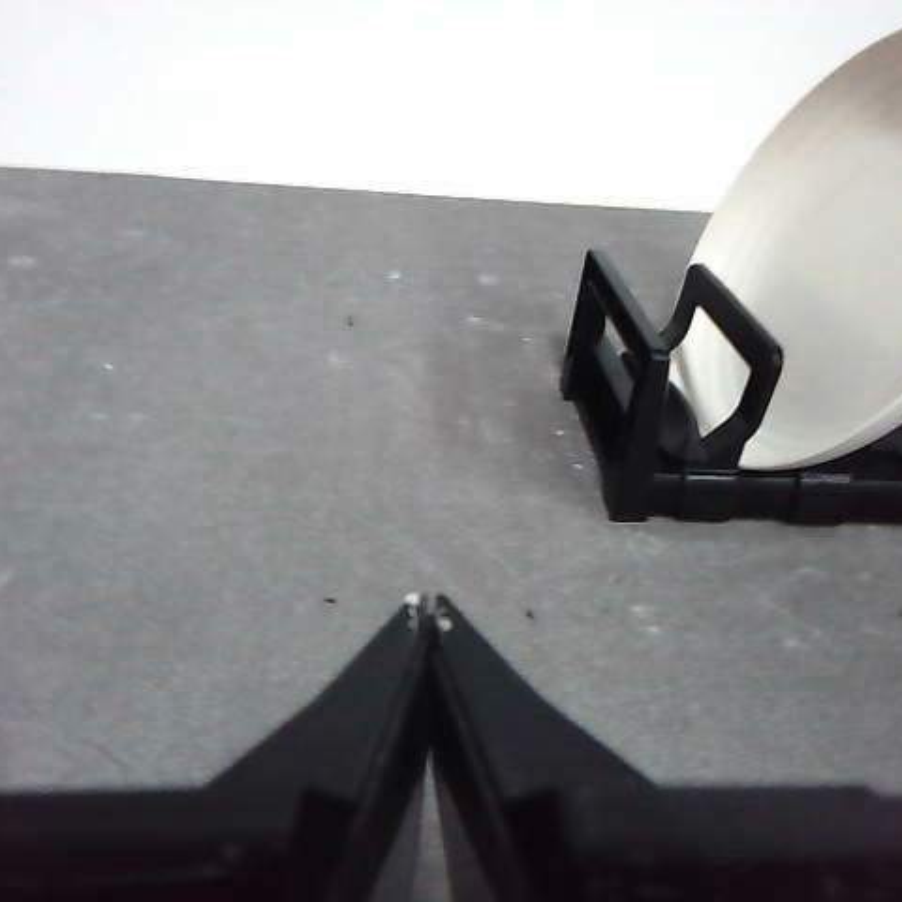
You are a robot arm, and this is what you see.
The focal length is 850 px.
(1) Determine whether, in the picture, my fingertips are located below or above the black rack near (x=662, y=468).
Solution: Below
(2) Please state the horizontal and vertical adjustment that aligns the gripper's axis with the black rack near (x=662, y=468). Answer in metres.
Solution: Right by 0.101 m; down by 0.063 m
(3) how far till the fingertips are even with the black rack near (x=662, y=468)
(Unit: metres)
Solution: 0.226 m
